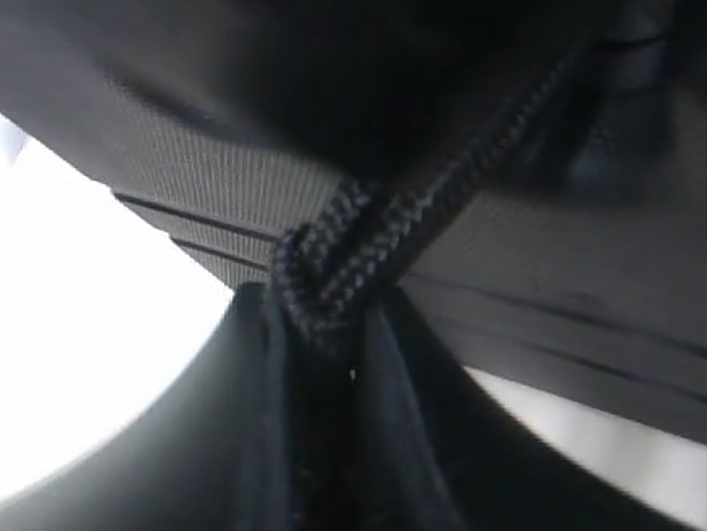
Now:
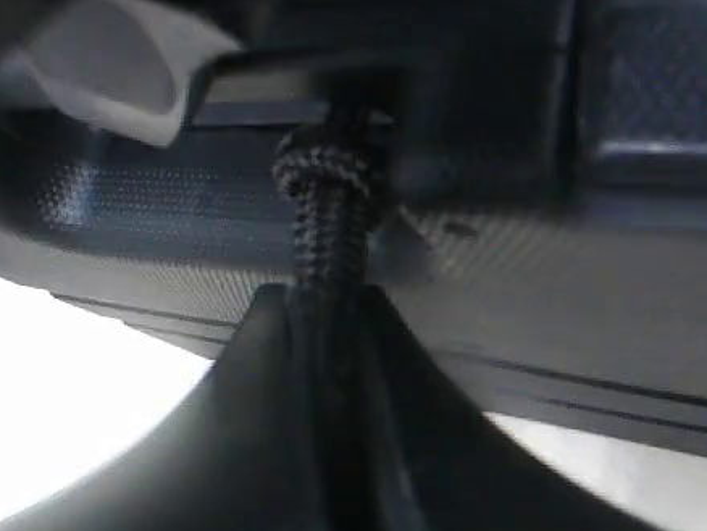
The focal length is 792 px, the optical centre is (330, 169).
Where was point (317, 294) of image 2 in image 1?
on the gripper
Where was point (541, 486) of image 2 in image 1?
on the gripper
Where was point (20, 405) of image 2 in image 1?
[28, 315]
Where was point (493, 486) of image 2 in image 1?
on the gripper
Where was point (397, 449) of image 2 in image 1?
on the gripper
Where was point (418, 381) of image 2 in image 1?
on the gripper
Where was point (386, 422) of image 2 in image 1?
on the gripper
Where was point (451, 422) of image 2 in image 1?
on the gripper
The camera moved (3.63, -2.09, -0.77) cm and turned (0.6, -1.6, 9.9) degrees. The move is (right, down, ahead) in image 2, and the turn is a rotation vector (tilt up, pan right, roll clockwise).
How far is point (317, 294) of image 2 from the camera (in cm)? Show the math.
Match in image 1: it moves with the camera, so can't triangulate
Depth by eye ≈ 11.0 cm
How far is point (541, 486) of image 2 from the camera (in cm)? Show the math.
Match in image 1: it moves with the camera, so can't triangulate
Depth by eye ≈ 6.6 cm
